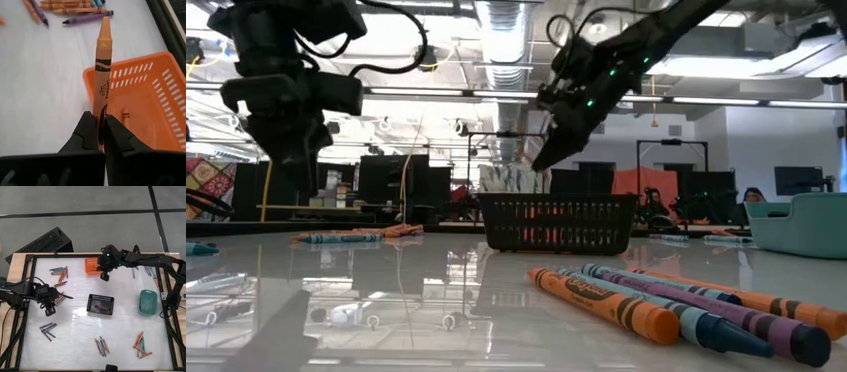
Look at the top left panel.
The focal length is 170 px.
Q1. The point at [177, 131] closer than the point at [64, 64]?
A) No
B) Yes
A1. B

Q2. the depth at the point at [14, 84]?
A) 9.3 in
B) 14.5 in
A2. A

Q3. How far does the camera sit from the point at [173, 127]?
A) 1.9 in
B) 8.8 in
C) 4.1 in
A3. B

